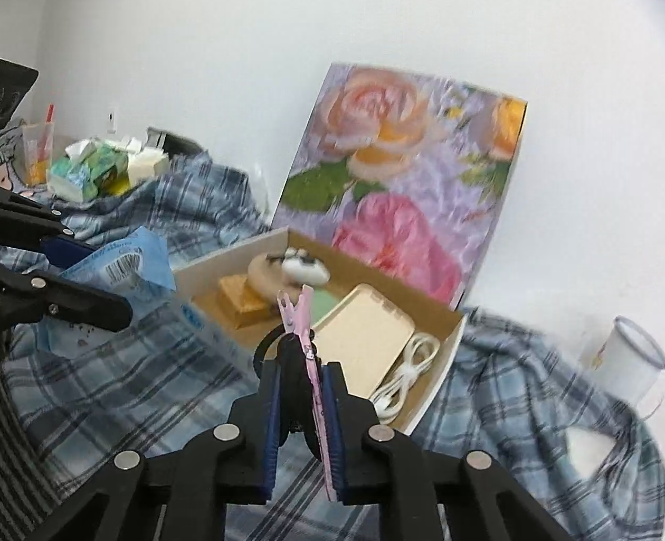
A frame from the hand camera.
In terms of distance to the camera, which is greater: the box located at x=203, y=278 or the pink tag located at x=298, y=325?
the box
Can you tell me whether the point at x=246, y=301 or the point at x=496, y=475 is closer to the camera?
the point at x=496, y=475
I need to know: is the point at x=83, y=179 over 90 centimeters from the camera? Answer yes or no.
no
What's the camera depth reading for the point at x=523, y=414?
23.0 centimeters
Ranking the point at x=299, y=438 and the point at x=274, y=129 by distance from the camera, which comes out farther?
the point at x=274, y=129
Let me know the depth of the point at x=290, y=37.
48.1 centimeters
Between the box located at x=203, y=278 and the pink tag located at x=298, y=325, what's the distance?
22.2 centimeters
